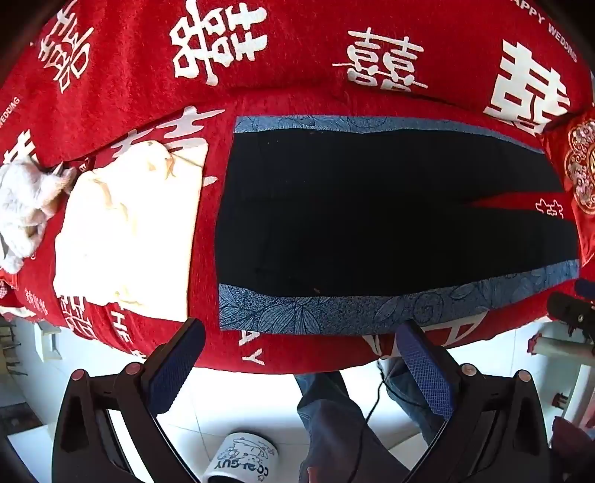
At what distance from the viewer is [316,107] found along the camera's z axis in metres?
0.392

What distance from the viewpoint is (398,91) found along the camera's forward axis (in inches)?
13.91

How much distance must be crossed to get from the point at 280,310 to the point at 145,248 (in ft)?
0.810

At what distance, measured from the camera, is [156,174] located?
342 millimetres

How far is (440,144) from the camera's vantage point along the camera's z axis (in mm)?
330

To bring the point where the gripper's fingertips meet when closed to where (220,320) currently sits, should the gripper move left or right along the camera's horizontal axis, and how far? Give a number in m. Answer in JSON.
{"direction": "left", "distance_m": 0.107}

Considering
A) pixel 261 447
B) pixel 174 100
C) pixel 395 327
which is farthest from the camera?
pixel 261 447

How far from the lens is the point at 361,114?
0.394 metres

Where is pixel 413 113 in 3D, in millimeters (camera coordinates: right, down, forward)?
(236, -292, 367)

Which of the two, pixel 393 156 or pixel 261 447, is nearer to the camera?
pixel 393 156

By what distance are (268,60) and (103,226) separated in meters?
0.447

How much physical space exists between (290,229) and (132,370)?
252 millimetres

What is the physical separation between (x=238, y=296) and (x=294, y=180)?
18.0cm

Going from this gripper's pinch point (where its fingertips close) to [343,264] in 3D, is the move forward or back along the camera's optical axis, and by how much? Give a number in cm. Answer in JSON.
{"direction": "forward", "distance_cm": 16.1}

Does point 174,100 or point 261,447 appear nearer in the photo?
point 174,100

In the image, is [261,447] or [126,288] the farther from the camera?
[261,447]

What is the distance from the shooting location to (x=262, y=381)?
74.9 cm

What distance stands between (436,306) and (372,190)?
193 millimetres

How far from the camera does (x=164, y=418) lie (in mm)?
732

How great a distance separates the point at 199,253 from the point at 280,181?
0.522 ft

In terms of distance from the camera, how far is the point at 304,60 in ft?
1.012

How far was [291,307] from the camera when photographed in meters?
0.288

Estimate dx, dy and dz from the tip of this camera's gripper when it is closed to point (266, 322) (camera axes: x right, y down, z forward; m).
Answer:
(-0.043, 0.054, 0.160)

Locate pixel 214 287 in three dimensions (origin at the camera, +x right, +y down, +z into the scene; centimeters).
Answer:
(-12.3, 4.8, 31.3)

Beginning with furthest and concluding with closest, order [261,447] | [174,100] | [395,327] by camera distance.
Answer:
[261,447] → [174,100] → [395,327]

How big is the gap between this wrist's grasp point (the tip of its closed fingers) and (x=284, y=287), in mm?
159

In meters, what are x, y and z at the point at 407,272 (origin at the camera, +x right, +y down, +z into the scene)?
(0.144, 0.024, 0.285)
